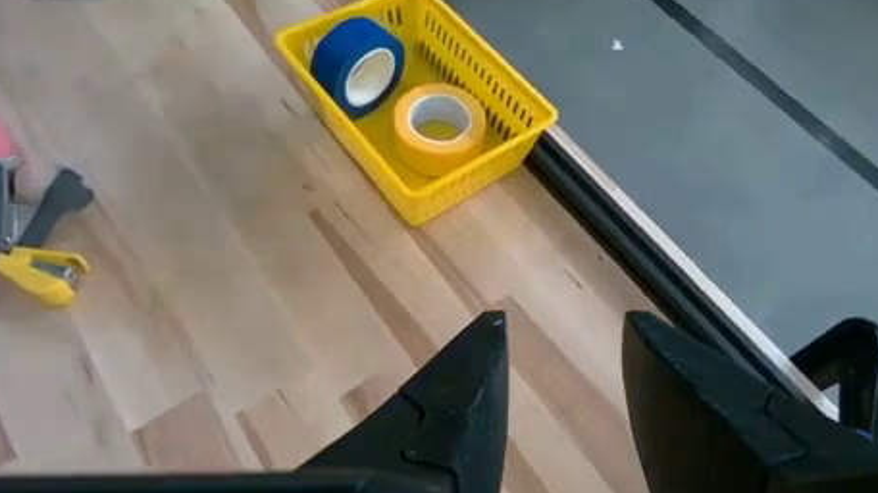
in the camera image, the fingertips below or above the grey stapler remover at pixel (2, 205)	below
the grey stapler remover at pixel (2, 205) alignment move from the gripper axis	left by 29.4 centimetres, down by 5.1 centimetres
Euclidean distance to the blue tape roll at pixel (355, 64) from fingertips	32.1 centimetres
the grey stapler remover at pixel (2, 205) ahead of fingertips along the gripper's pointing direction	22.5 centimetres
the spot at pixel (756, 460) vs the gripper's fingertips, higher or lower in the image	lower
